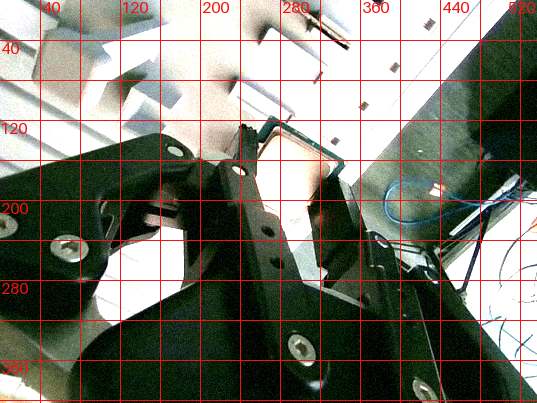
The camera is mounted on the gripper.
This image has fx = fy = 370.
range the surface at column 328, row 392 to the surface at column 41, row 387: 51 millimetres.
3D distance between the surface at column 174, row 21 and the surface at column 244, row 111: 89 millimetres.
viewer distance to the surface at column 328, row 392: 66 millimetres.
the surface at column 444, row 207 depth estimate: 1375 millimetres.
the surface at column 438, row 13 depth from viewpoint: 282 millimetres.
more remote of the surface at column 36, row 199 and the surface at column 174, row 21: The surface at column 174, row 21.
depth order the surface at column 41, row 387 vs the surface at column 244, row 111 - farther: The surface at column 244, row 111.
